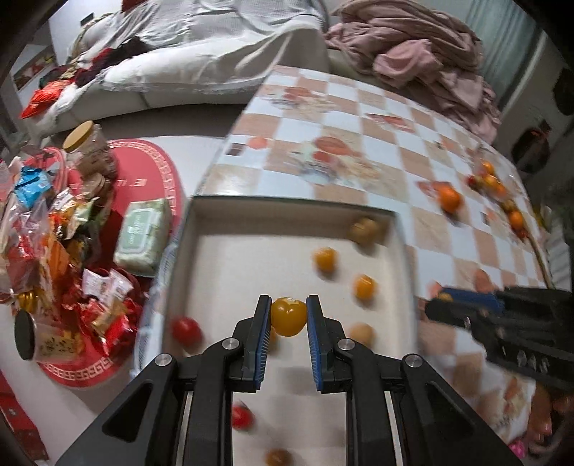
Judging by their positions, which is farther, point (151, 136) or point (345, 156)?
point (151, 136)

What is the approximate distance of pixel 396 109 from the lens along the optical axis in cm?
37.4

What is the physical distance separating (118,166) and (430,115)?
2.845ft

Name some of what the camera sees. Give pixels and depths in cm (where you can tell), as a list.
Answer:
- jar (90, 151)
- white tray (222, 258): 20.3 cm
- wipes pack (145, 231): 34.8 cm
- yellow cherry tomato (288, 316): 10.8 cm
- red mat (151, 169): 49.0 cm

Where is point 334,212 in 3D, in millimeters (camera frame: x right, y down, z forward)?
(44, -32, 213)

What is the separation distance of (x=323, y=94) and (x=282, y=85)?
0.086 metres

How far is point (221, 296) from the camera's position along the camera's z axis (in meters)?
0.187

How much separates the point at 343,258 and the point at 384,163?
17.4cm

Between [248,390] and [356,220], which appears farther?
[356,220]

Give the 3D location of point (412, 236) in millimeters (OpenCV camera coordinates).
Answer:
(149, -10, 239)

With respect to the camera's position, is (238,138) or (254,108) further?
(254,108)

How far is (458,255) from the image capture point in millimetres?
236

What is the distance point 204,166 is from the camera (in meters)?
0.943

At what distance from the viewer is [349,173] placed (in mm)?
270

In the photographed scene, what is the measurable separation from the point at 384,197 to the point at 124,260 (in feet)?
1.430

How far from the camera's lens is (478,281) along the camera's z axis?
0.222 m

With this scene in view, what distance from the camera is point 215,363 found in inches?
2.45

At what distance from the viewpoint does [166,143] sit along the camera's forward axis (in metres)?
1.010
